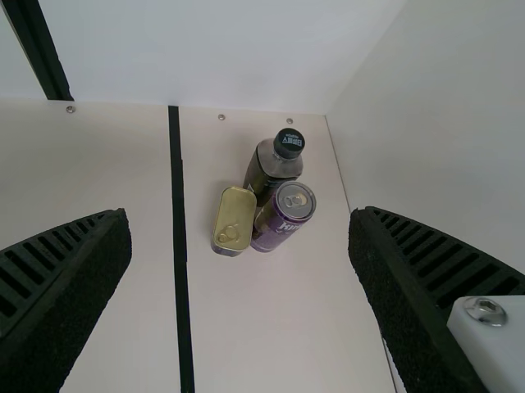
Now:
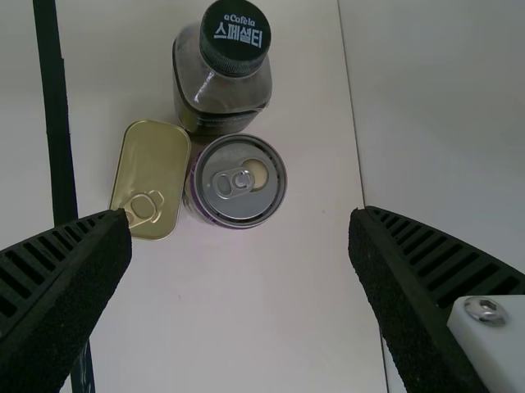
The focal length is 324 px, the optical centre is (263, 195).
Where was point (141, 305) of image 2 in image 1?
[222, 302]
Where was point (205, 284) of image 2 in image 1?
[261, 291]
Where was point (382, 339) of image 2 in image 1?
[383, 339]
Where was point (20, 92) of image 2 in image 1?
[160, 177]
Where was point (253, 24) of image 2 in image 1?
[297, 137]
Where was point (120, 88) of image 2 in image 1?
[211, 175]
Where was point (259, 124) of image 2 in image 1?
hidden
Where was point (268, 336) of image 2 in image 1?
[304, 330]
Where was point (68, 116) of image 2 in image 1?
[183, 189]
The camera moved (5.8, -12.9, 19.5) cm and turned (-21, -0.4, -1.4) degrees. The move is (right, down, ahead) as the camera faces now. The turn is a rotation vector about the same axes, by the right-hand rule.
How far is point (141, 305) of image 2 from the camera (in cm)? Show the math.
Same point in image 1: (222, 302)
Lens distortion: small
Without the rotation = (222, 302) rotated by (21, 0.4, 1.4) degrees = (225, 179)
Parallax in y = 179 - 305 = -126 px
Pixels from centre = 179 - 195 = -16 px
Depth = (focal length * move down - pixels from centre * move ahead) / parallax = (324 * (-12.9) - (-16) * 19.5) / (-126) = (-4179.6 - (-312)) / (-126) = -3867.6 / (-126) = 30.7 cm
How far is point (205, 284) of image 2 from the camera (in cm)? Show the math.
Same point in image 1: (261, 291)
Lens distortion: small
Without the rotation = (261, 291) rotated by (21, 0.4, 1.4) degrees = (262, 169)
Parallax in y = 169 - 284 = -115 px
Pixels from centre = 169 - 195 = -26 px
Depth = (focal length * move down - pixels from centre * move ahead) / parallax = (324 * (-12.9) - (-26) * 19.5) / (-115) = (-4179.6 - (-507)) / (-115) = -3672.6 / (-115) = 31.9 cm
